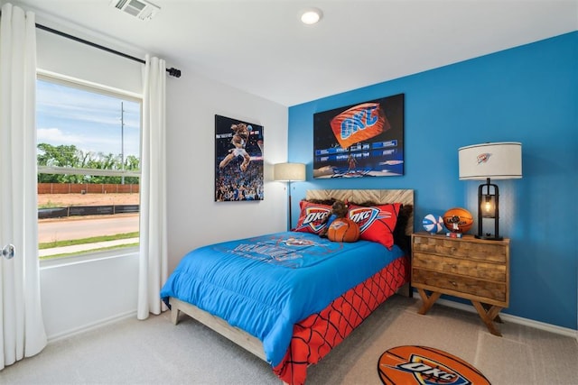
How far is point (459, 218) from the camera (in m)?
2.543
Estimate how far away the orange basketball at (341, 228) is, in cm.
276.2
